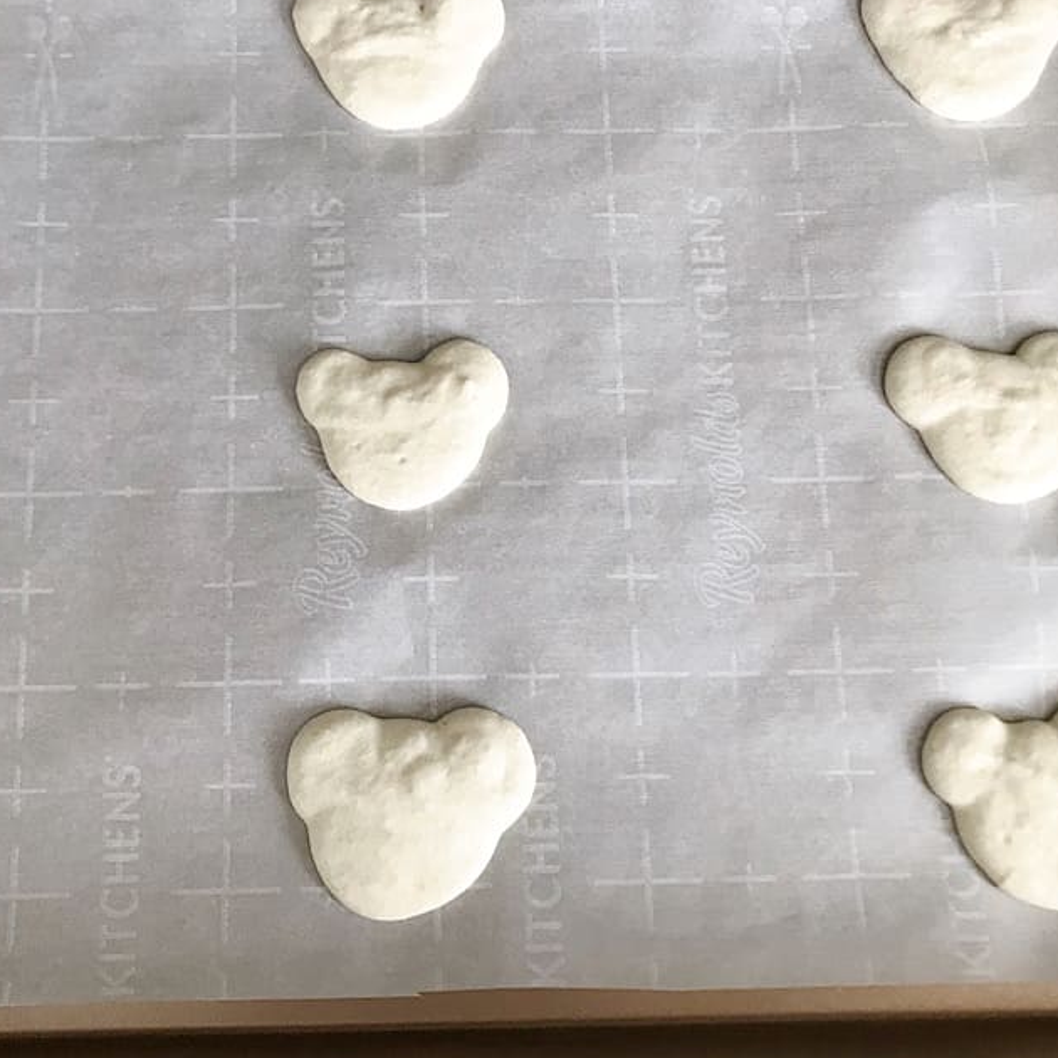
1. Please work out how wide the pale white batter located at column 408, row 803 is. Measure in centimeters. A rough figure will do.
About 5 centimeters.
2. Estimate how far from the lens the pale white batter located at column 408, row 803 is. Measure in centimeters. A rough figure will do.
About 52 centimeters.
